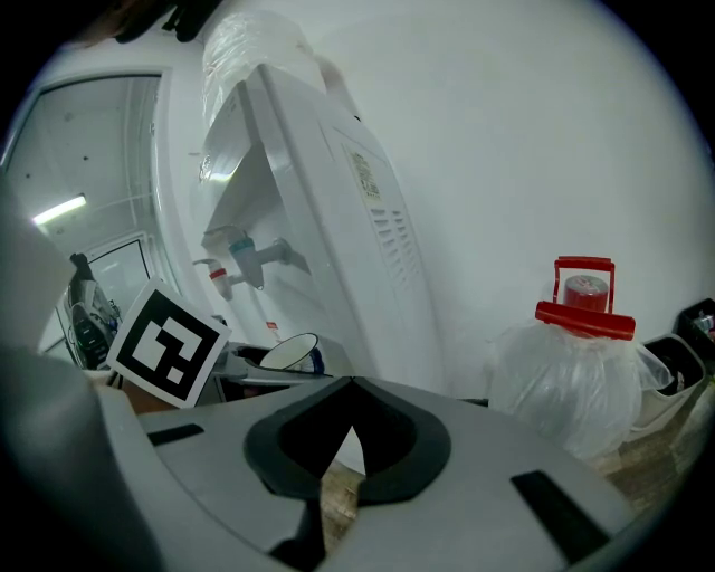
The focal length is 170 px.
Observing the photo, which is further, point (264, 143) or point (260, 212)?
point (260, 212)

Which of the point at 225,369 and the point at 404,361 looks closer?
the point at 225,369

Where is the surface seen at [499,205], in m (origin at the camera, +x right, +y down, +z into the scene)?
(0.260, -0.152, 0.235)

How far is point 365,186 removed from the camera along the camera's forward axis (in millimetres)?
181

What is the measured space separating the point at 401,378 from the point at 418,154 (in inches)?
14.82

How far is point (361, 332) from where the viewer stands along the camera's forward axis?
0.449 feet

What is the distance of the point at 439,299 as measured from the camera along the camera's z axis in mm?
354

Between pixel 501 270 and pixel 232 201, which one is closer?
pixel 232 201

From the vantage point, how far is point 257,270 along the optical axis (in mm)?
153

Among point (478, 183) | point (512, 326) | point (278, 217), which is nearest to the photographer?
point (278, 217)

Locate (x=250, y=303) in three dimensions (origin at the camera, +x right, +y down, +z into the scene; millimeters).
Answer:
(-189, 27, 270)

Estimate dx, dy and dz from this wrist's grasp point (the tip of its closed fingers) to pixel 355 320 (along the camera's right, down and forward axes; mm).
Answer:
(6, -27, 27)

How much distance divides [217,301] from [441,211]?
2.699 feet

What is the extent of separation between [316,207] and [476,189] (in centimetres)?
30.6

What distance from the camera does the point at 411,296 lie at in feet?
0.808

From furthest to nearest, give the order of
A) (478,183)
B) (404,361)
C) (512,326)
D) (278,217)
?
(512,326), (478,183), (404,361), (278,217)

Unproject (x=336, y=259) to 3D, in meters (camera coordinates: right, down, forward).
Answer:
(-0.015, -0.021, 0.122)

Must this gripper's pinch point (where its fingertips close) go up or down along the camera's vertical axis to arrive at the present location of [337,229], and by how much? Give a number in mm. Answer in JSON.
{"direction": "up", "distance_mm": 99}

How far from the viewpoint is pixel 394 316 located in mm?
189

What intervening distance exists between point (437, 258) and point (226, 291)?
378mm

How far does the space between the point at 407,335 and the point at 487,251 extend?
237 millimetres

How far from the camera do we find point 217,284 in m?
0.199

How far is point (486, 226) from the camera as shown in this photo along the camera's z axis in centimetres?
26.0

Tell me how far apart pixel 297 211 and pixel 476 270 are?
13.28 inches

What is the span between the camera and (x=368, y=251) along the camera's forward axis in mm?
161

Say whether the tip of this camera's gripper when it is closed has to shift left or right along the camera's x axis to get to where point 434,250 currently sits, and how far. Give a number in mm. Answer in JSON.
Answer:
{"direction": "right", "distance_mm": 164}

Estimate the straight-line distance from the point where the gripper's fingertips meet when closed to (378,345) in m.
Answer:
0.052
